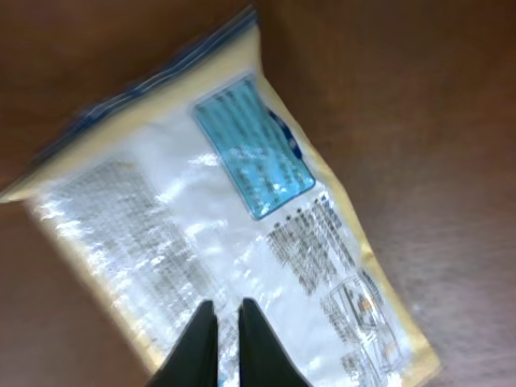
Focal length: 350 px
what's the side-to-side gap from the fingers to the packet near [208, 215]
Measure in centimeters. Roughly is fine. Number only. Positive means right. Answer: -1
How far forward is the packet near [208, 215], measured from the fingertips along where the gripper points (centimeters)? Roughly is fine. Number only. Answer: 8
